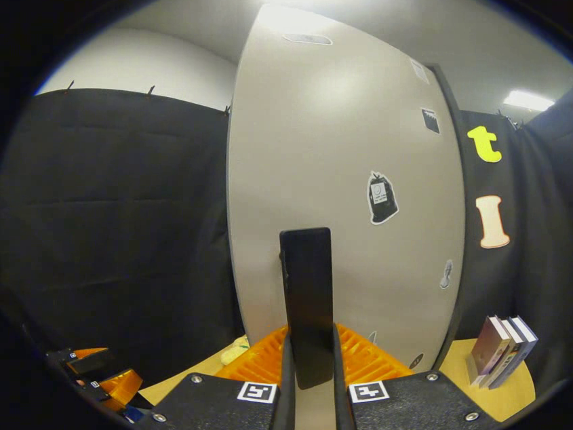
1. What distance separates the surface at 437,176 from the camera?
12.0 centimetres.
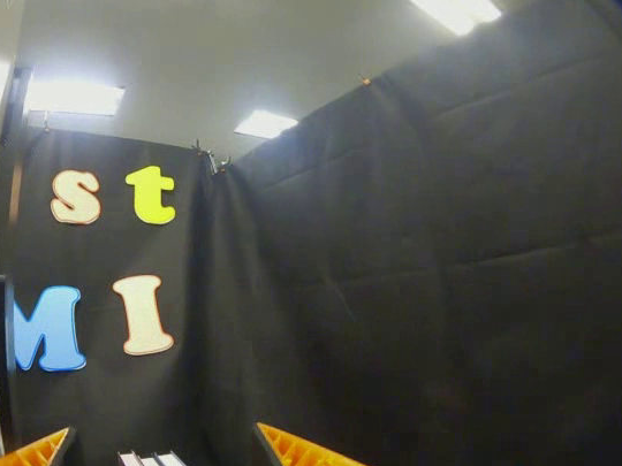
2. What distance separates the surface at 438,373 from the camera?
24.2 centimetres.
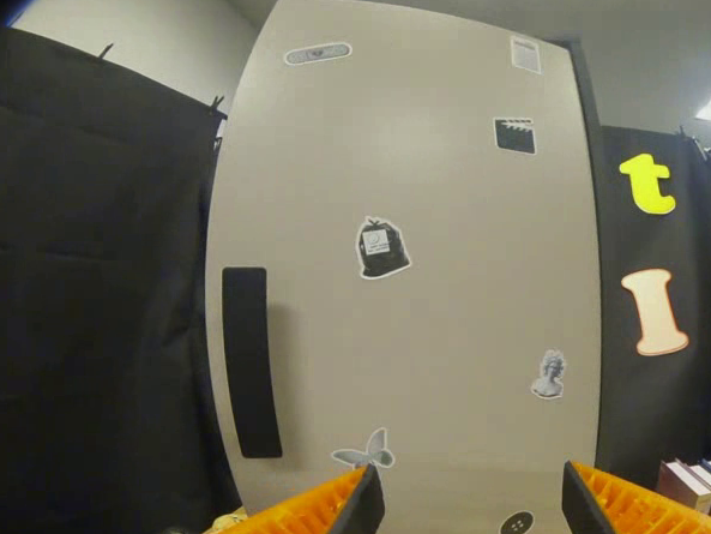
3. What distance separates the surface at 693,217 from the camera?
30.3 centimetres.
